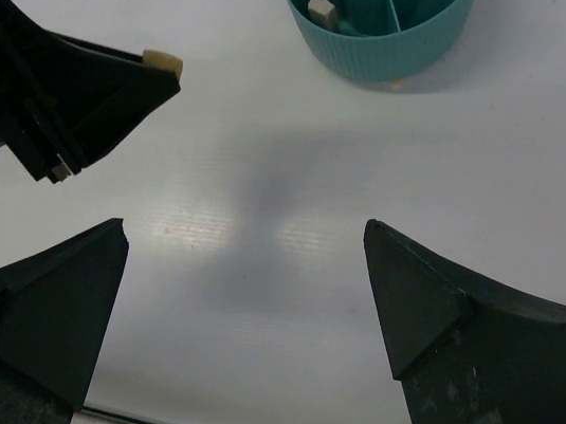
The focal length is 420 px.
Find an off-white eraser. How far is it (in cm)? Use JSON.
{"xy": [322, 11], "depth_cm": 32.2}
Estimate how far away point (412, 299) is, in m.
0.10
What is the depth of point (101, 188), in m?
0.45
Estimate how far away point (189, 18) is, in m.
0.46
